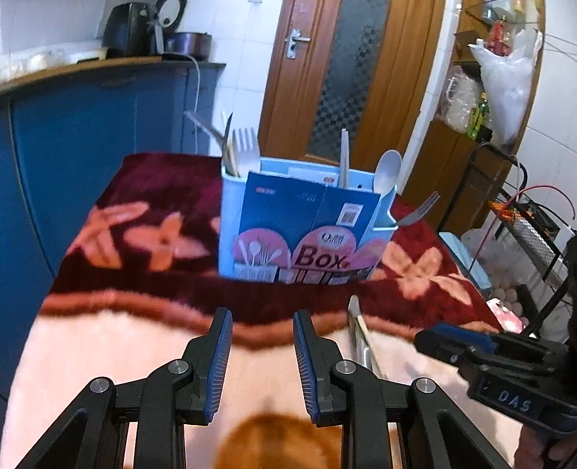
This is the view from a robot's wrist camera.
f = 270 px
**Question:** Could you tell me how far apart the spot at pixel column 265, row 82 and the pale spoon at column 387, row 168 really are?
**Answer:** Approximately 131.1 centimetres.

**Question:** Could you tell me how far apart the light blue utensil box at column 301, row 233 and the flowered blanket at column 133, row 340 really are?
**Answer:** Approximately 17.3 centimetres.

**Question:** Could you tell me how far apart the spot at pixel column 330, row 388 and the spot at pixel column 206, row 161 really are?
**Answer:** Approximately 48.2 centimetres.

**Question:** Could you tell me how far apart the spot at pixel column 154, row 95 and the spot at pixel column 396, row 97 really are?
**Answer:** Approximately 121.3 centimetres.

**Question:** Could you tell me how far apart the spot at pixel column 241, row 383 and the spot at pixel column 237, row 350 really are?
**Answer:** Approximately 3.0 centimetres.

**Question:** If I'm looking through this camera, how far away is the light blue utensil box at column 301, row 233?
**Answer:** Approximately 23.7 centimetres.

